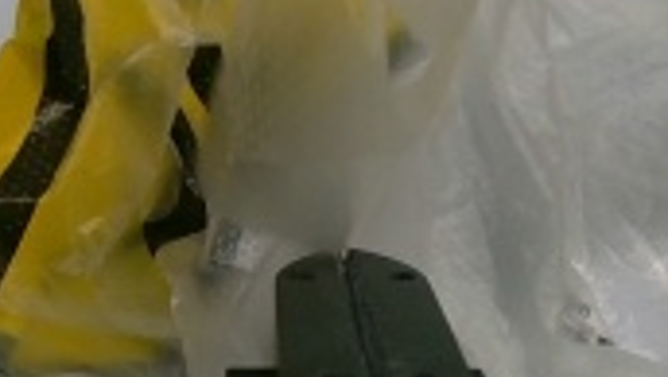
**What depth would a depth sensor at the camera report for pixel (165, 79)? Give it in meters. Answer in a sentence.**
I'd say 0.090 m.

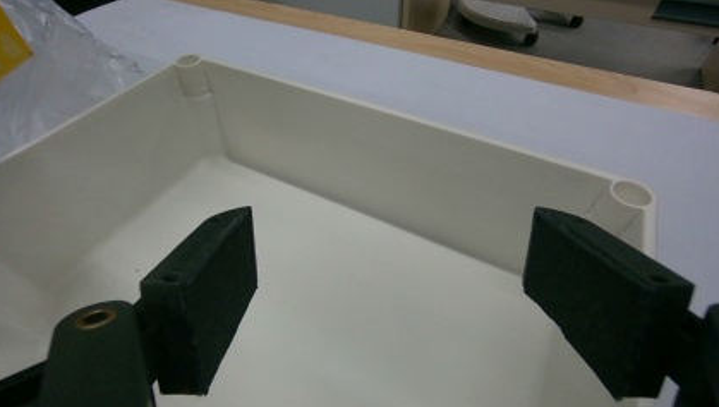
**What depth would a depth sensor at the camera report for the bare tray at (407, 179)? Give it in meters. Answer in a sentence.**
I'd say 0.232 m.

